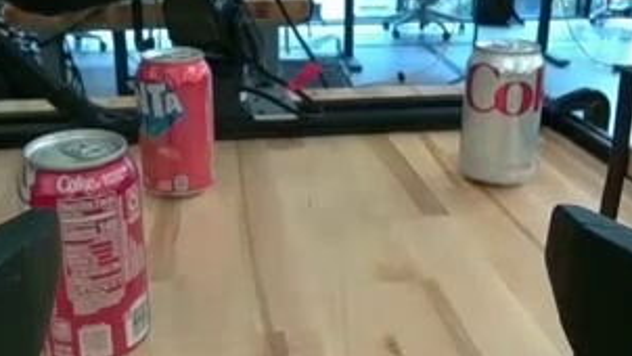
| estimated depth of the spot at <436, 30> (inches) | 173.9 |
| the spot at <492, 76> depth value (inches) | 24.0 |
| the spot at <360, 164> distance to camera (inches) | 27.0 |
